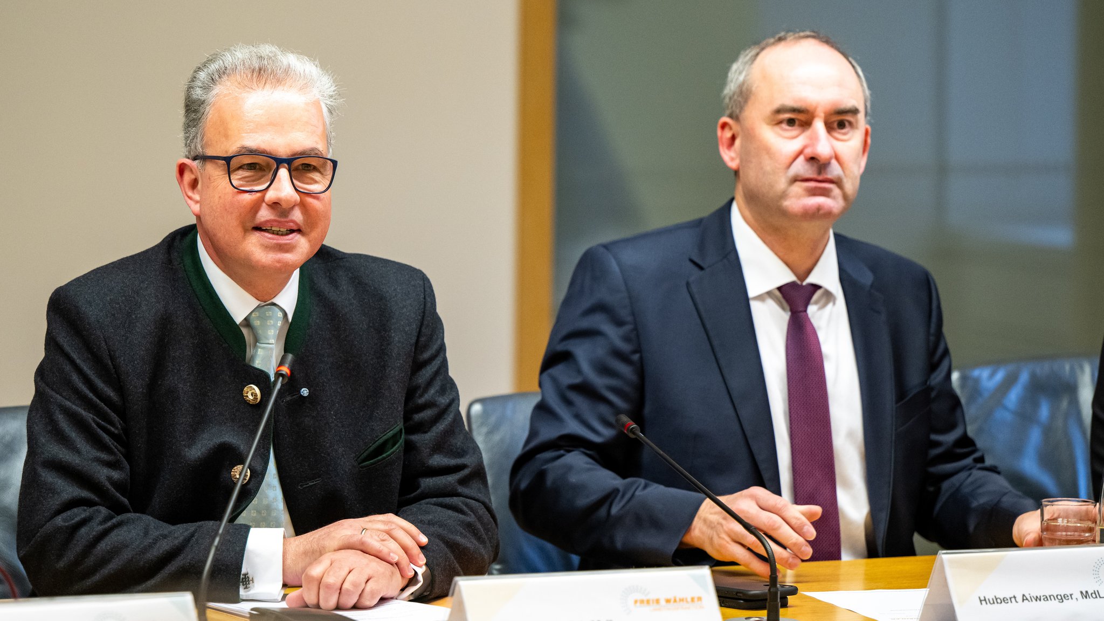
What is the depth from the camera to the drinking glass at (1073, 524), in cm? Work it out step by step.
Opposite edges: (1040, 522), (1097, 522)
Actual size across the line of sight ≈ 5.6 cm
Size in pixels = 1097 - 1040 = 57 px
Focal length ≈ 3470 px
Distance from the camera = focal length * actual size / size in pixels = 3470 * 5.6 / 57 = 340.9 cm
